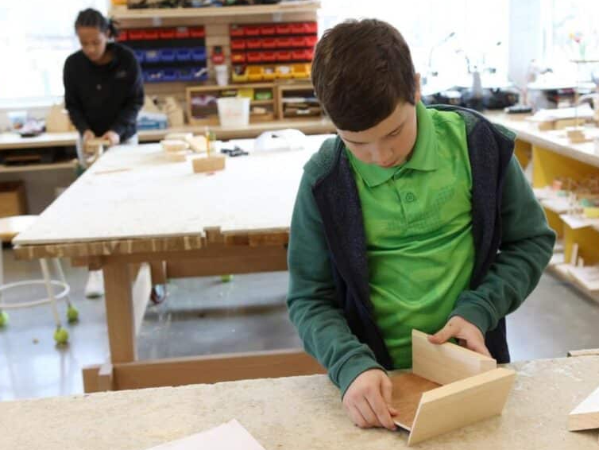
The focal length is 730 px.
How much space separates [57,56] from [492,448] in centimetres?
507

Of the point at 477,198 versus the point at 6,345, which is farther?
the point at 6,345

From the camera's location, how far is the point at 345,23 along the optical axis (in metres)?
1.02

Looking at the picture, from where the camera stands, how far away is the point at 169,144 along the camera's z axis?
10.9ft

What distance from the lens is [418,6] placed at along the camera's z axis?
17.1ft

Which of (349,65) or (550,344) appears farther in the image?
(550,344)

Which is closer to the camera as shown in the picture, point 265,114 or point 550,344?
point 550,344

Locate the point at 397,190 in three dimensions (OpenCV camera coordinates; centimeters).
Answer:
(15, -5, 116)

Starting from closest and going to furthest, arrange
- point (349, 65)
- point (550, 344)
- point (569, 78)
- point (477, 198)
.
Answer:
1. point (349, 65)
2. point (477, 198)
3. point (550, 344)
4. point (569, 78)

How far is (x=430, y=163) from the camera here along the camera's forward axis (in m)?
1.15

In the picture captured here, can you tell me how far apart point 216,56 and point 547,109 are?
226 cm

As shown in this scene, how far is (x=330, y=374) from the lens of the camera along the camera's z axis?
1.09 metres

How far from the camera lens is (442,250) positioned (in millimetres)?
1180

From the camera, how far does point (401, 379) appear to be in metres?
1.10

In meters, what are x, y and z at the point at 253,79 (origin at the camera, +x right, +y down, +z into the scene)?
(-0.32, -1.02, 5.12)

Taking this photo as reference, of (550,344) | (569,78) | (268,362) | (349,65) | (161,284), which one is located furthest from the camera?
(569,78)

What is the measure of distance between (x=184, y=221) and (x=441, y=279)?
1078 mm

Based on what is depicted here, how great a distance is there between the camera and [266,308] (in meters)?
3.71

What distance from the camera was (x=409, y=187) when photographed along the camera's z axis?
3.80ft

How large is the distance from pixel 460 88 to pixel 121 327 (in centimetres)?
314

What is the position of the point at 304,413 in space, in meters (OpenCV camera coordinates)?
(0.01, 0.26, 1.03)

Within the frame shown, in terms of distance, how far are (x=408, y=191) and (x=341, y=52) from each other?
0.28 metres

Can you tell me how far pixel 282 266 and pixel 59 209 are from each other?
1.16m
